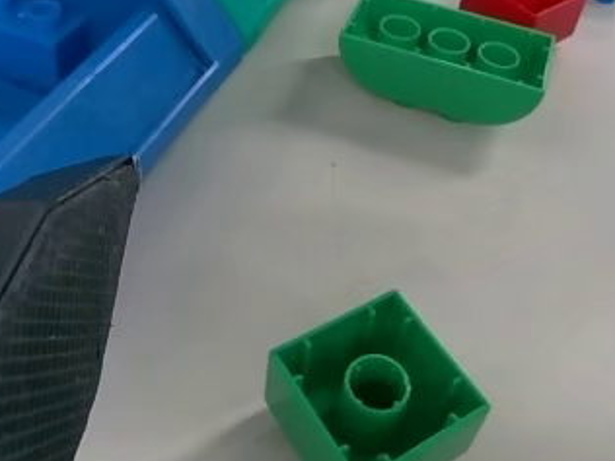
Operator: Please tell me the depth of point [47, 63] as seen from the camera. Round it. Reply in plain English.
Robot: 19 centimeters from the camera.
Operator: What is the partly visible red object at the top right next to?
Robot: A green block with a curved side
Operator: distance the small green block at [376, 401] and point [450, 164]
Round it. Reply in plain English.
Robot: Approximately 9 centimeters.
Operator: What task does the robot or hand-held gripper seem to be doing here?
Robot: It seems to be picking up toy building blocks, perhaps to sort them into bins.
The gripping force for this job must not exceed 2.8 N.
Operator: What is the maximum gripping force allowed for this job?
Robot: The maximum gripping force allowed is 2.8 N.
Operator: Is the small green block at [376, 401] nearer than 10 centimeters to the camera or not?
Robot: no
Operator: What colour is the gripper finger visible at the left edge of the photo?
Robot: The gripper finger is black.
